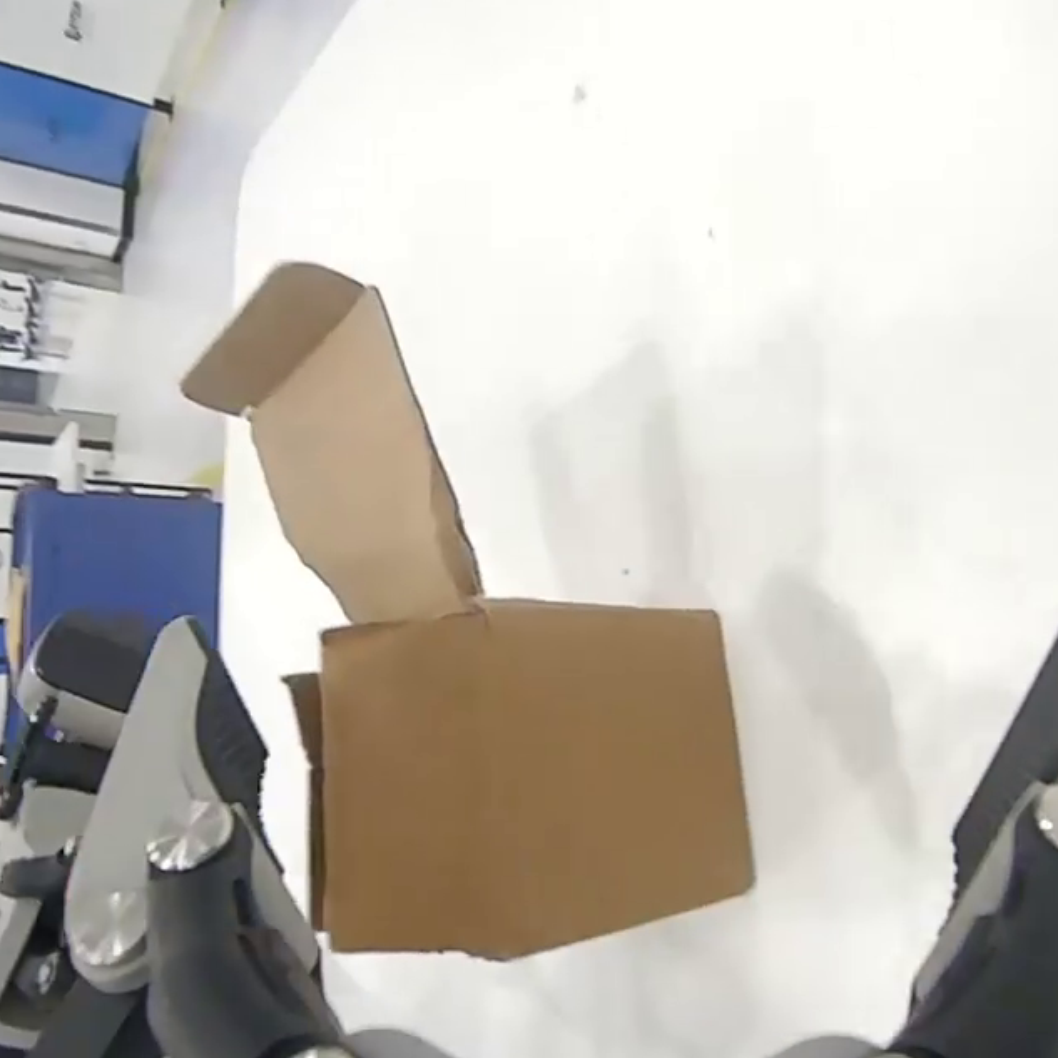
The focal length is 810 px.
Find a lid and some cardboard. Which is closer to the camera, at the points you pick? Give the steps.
Lid: at (308, 360), depth ≈ 21.4 cm
Cardboard: at (523, 776), depth ≈ 18.4 cm
Comparison: 18.4 < 21.4
Answer: cardboard
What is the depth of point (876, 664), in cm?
19.9
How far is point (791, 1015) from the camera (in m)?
0.213
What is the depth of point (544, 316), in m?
0.317
